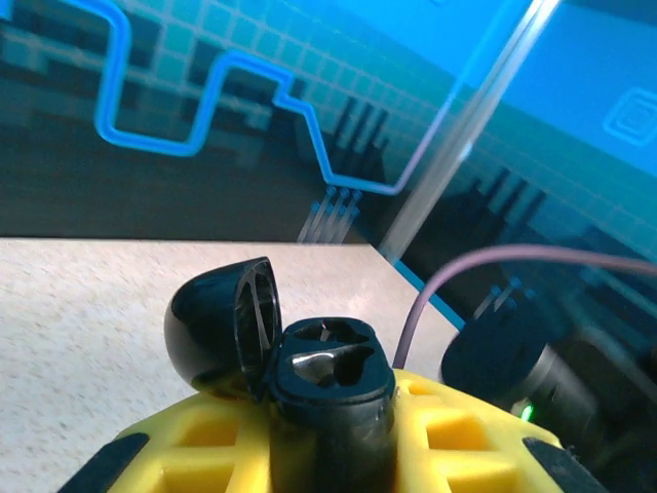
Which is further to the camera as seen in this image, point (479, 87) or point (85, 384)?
point (479, 87)

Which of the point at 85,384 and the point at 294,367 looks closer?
the point at 294,367

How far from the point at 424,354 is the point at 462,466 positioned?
0.644m

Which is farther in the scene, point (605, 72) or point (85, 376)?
point (605, 72)

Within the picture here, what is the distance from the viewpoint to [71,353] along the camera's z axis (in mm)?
391

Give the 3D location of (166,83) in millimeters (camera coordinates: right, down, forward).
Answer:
(-197, -198, 484)

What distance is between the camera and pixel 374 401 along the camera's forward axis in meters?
0.064

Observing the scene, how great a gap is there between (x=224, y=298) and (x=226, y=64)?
514 millimetres

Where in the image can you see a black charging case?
[331,382]

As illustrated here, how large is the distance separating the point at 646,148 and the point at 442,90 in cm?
35.1

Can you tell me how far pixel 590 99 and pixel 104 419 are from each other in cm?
85.6

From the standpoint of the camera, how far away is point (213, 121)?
1.793ft

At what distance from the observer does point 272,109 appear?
58.8 cm

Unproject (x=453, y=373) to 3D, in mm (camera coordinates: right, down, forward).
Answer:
(60, 62, 193)

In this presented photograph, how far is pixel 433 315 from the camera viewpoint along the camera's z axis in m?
0.802

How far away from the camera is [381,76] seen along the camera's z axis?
665 mm

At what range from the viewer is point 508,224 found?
800mm

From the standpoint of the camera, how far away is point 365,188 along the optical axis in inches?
32.20
